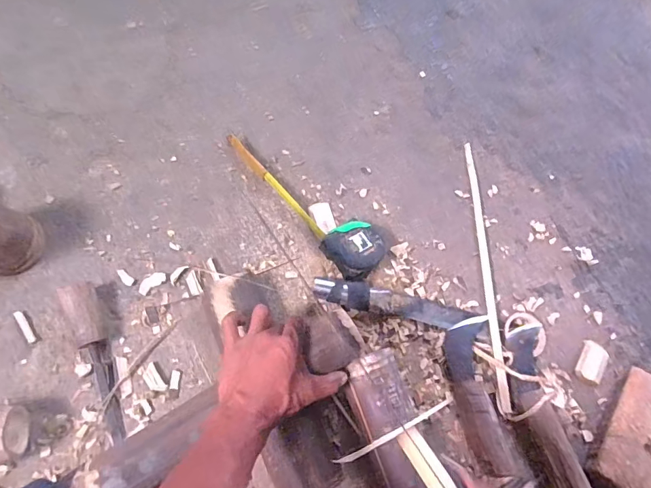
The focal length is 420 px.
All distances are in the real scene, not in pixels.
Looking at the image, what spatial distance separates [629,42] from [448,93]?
0.40m

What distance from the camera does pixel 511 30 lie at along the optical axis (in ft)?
2.67

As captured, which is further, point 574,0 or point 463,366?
point 574,0

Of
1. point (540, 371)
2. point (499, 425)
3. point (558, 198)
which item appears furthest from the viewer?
point (558, 198)

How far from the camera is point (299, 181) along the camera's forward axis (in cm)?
67.1

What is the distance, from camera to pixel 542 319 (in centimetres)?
61.8

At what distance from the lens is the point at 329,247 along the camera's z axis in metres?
0.60

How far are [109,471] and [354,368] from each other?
0.935ft

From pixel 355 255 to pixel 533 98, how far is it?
0.47 m

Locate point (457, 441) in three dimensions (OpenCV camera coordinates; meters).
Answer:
(0.174, 0.260, 0.552)

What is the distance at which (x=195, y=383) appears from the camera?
0.55m

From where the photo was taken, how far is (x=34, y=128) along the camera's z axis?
658 mm

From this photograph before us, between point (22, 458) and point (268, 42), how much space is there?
0.72 meters

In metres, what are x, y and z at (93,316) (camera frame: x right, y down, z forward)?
(-0.305, 0.095, 0.551)

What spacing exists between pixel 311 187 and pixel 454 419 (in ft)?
1.29

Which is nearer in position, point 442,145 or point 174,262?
point 174,262

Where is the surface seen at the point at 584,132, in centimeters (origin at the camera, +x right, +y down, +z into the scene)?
(45.8, -19.6, 74.1)

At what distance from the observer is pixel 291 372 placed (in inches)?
17.62

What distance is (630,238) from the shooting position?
26.56 inches

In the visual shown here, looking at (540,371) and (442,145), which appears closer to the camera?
(540,371)

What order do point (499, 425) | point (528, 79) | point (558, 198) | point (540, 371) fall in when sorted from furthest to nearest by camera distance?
point (528, 79) > point (558, 198) > point (540, 371) > point (499, 425)

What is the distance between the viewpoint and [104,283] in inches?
23.11

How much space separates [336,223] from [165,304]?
0.902 ft
